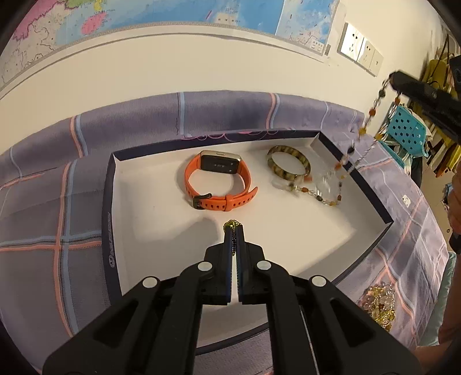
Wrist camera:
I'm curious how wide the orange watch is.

The orange watch: about 2.6in.

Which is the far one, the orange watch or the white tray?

the orange watch

